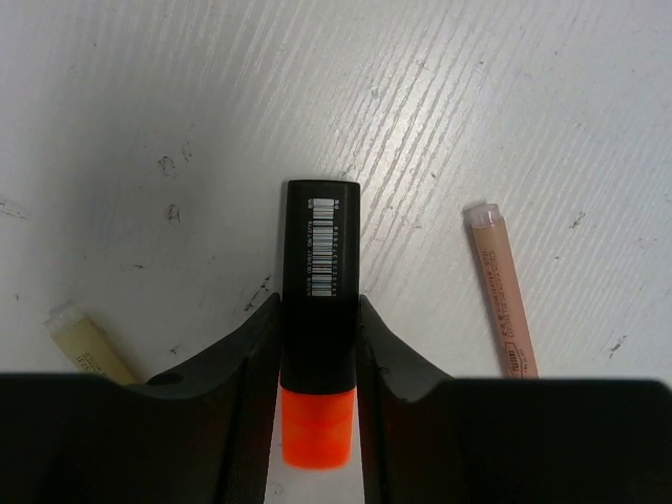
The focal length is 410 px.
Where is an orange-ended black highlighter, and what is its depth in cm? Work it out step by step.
Pixel: (320, 275)
Opposite edges: (316, 469), (323, 181)
Size in pixels = sqrt((323 - 316)**2 + (469 - 181)**2) = 288 px
True size ~ 10.4 cm
Distance = focal length * true size / size in pixels = 410 * 10.4 / 288 = 14.8 cm
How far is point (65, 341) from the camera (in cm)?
14.0
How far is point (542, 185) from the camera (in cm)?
15.3
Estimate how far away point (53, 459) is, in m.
0.031
